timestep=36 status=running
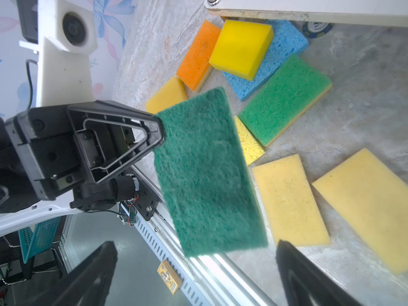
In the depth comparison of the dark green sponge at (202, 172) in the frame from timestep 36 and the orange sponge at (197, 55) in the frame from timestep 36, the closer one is the dark green sponge.
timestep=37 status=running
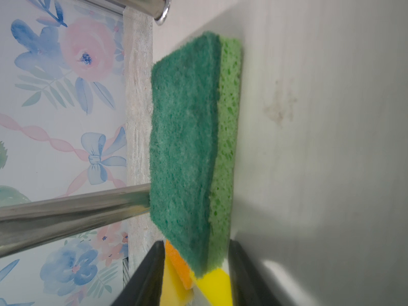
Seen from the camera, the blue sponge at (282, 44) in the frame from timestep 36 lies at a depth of 27.2 cm.
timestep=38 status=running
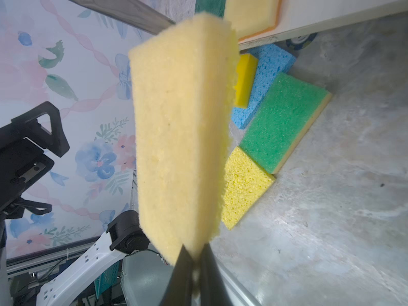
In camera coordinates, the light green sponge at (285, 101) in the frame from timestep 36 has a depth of 26.2 cm.
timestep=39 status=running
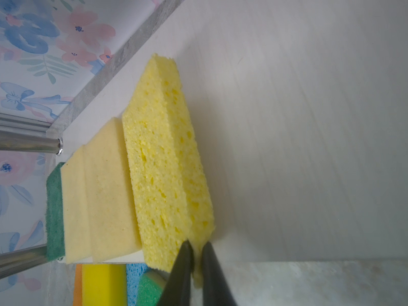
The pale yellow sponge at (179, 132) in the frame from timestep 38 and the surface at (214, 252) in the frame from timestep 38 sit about 35.2 cm from each other.
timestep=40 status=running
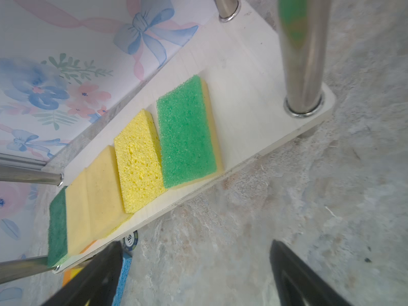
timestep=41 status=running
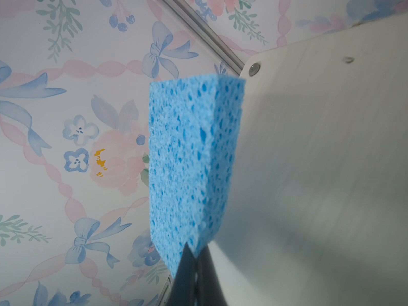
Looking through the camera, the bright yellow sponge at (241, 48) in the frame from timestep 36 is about 28.1 cm away.
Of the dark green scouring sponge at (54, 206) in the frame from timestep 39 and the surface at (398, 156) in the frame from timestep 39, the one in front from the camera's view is the surface at (398, 156) in the frame from timestep 39.
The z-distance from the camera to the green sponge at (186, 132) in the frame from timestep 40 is 19.9 cm.
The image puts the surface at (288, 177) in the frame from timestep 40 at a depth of 21.2 cm.
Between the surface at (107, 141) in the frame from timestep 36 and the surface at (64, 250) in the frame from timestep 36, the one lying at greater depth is the surface at (64, 250) in the frame from timestep 36.
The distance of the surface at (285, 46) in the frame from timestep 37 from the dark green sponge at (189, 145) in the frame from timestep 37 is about 5.8 cm.
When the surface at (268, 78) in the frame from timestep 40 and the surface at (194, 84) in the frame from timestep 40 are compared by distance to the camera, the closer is the surface at (268, 78) in the frame from timestep 40.
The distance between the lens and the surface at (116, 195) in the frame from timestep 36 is 40.8 cm.
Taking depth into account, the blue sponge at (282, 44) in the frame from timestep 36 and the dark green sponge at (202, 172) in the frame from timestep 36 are 25.4 cm apart.
